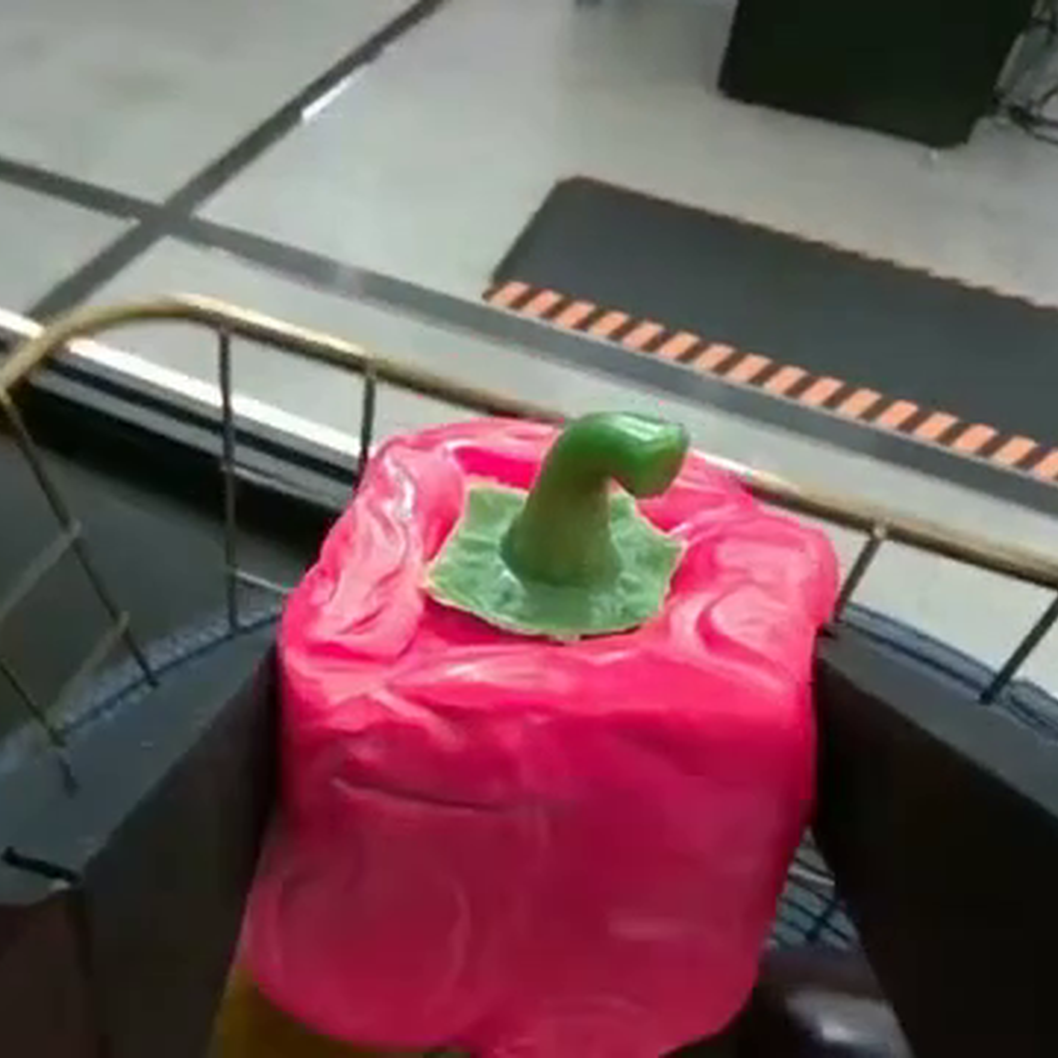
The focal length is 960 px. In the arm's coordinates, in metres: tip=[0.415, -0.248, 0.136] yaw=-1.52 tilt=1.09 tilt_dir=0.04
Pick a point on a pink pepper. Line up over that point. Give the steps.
Pink pepper: pixel (545, 747)
Going straight down, the gripper lands at: (556, 683)
Gap right in the image ~ -0.003 m
Gap up in the image ~ -0.016 m
Image right, in the arm's axes = (cos(yaw), sin(yaw)) = (cos(-1.52), sin(-1.52)) = (0.051, -0.999)
Image up, in the arm's axes = (-sin(yaw), cos(yaw)) = (0.999, 0.051)
Move = gap right * image right + gap up * image up = -0.003 * (0.051, -0.999) + (-0.016) * (0.999, 0.051) = (-0.016, 0.002) m
Goal = tip + move = (0.415, -0.248) + (-0.016, 0.002) = (0.399, -0.246) m
Distance to move = sqrt((-0.016)**2 + 0.002**2) = 0.016 m
Lined up before the move (within 0.02 m)? 0.016 < 0.02, so yes
